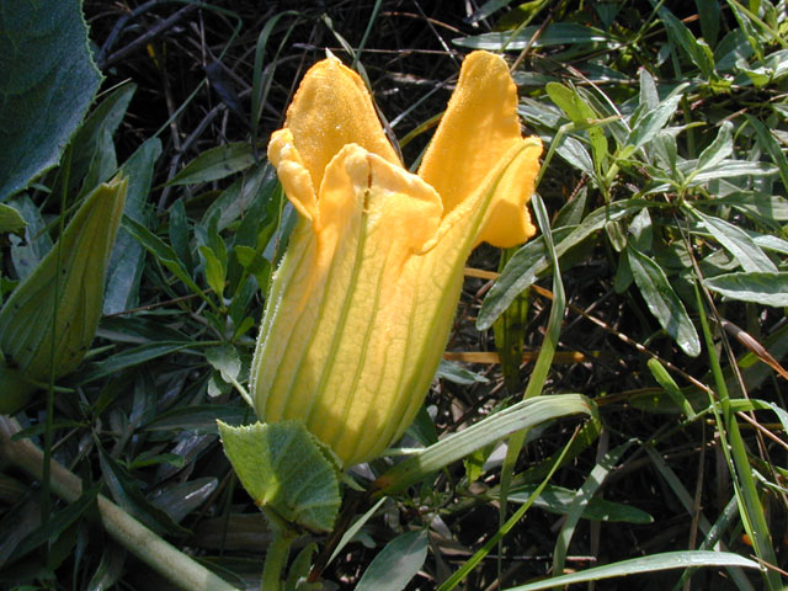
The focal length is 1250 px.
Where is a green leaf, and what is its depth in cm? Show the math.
Pixel: (480, 438)
Edges: (374, 485), (584, 397)
Size in the image = √((584 - 374)² + (485 - 397)²) = 228 px
Actual size ≈ 5.9 cm
Depth = focal length × actual size / size in the image = 1250 × 5.9 / 228 = 32.3 cm
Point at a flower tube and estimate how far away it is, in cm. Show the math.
Pixel: (383, 251)
Edges: (313, 432), (475, 52)
Size in the image = √((475 - 313)² + (432 - 52)²) = 413 px
Actual size ≈ 9.9 cm
Depth = focal length × actual size / size in the image = 1250 × 9.9 / 413 = 30.0 cm
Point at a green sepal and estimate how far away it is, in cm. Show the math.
Pixel: (286, 472)
Edges: (217, 421), (335, 517)
Size in the image = √((335 - 217)² + (517 - 421)²) = 152 px
Actual size ≈ 3.5 cm
Depth = focal length × actual size / size in the image = 1250 × 3.5 / 152 = 28.8 cm
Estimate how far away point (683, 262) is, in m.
0.398
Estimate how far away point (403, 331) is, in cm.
29.6
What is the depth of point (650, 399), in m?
0.403
